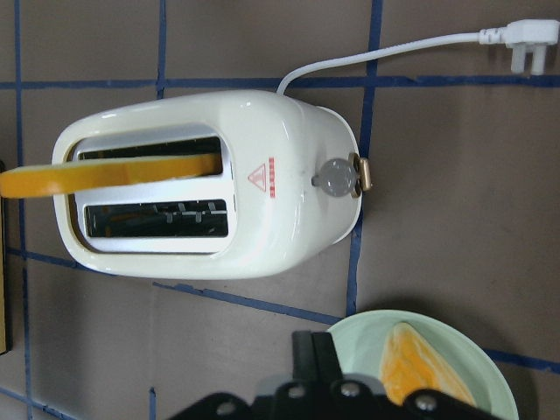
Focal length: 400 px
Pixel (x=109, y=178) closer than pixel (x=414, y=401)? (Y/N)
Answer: N
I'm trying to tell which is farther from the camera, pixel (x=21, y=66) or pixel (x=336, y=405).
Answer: Pixel (x=21, y=66)
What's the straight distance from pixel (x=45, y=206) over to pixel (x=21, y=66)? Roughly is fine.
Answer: 19 centimeters
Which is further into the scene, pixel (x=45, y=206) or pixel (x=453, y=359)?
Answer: Pixel (x=45, y=206)
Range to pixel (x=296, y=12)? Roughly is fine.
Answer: 40 centimeters
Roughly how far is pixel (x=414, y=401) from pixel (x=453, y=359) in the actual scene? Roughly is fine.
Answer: 30 centimeters
